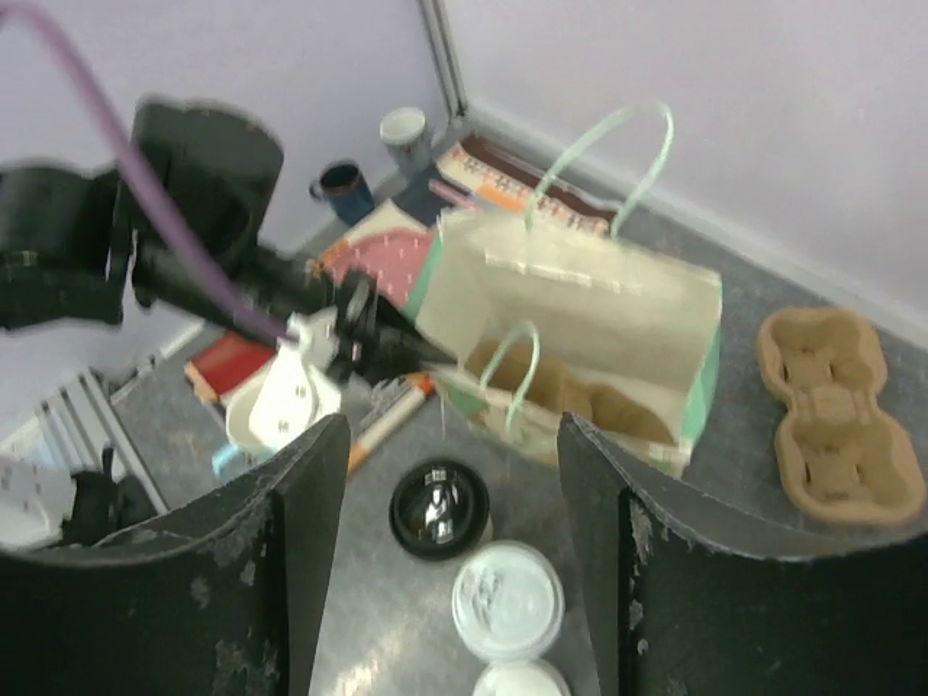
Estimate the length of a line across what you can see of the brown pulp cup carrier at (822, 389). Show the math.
Real size: about 21.5 cm
Edges: (797, 309), (866, 525)
Apparent size = sqrt((866 - 797)^2 + (525 - 309)^2) = 227 px
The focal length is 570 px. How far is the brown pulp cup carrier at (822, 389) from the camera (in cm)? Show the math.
Distance from the camera = focal length * real size / apparent size = 570 * 21.5 / 227 = 54.0 cm
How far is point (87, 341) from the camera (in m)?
0.804
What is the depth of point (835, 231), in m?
0.612
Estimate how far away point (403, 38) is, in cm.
86.5
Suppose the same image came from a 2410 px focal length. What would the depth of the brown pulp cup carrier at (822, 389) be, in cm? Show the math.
Distance from the camera = focal length * real size / apparent size = 2410 * 21.5 / 227 = 228.3 cm
